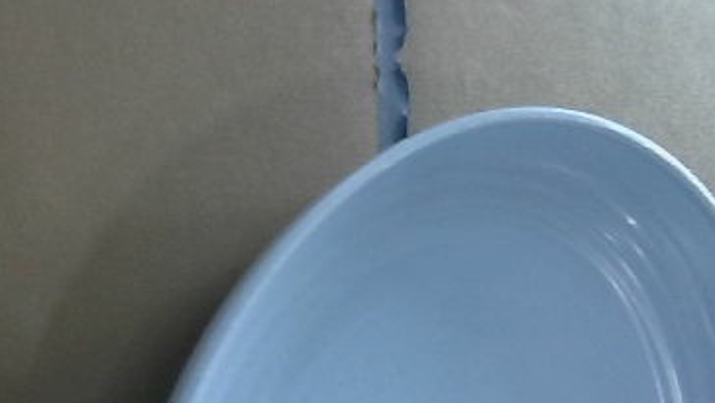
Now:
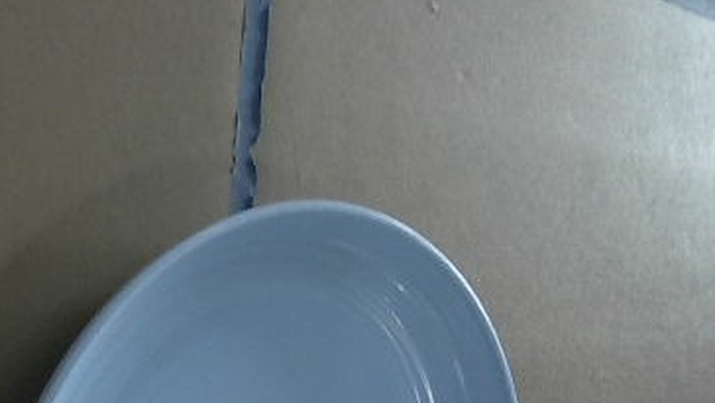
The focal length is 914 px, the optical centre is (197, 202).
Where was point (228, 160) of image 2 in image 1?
[370, 72]
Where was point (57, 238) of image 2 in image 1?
[160, 205]
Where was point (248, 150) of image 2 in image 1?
[394, 56]
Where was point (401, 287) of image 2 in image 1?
[616, 211]
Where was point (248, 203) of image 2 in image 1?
[403, 125]
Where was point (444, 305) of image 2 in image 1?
[676, 227]
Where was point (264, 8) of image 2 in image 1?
out of view
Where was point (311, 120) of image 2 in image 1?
[470, 7]
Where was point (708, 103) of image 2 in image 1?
out of view
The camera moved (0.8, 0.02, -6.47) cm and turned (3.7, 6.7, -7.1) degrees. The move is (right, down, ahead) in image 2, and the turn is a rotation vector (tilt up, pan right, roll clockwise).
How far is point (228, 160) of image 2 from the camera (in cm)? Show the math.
In image 1: (370, 72)
Lens distortion: small
Without the rotation = (370, 72) rotated by (-3.7, -6.7, 7.1) degrees = (271, 149)
Disparity in x = 271 - 228 = 43 px
Pixels from centre = 271 - 197 = 74 px
Depth = (focal length · move right - pixels from centre · move ahead) / disparity = (914 · 0.8 - 74 · (-6.47)) / 43 = (731.2 - (-478.78)) / 43 = 1209.98 / 43 = 28.1 cm
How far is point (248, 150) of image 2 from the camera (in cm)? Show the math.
In image 1: (394, 56)
Lens distortion: small
Without the rotation = (394, 56) rotated by (-3.7, -6.7, 7.1) degrees = (296, 136)
Disparity in x = 296 - 248 = 48 px
Pixels from centre = 296 - 197 = 99 px
Depth = (focal length · move right - pixels from centre · move ahead) / disparity = (914 · 0.8 - 99 · (-6.47)) / 48 = (731.2 - (-640.53)) / 48 = 1371.73 / 48 = 28.6 cm
